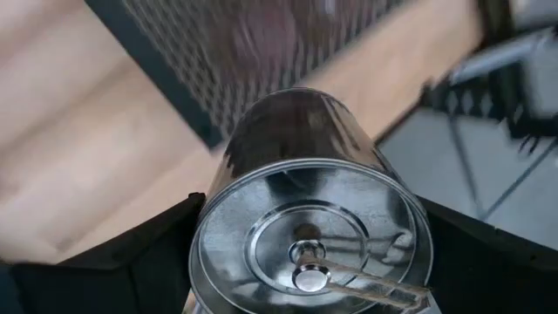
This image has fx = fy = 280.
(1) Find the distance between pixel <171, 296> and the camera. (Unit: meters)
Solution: 0.076
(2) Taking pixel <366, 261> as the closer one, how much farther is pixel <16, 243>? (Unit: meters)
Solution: 0.257
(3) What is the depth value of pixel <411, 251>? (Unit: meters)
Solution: 0.090
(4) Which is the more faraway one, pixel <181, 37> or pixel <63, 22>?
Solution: pixel <63, 22>
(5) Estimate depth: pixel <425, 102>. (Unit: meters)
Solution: 0.559
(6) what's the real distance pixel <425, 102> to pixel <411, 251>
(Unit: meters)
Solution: 0.549
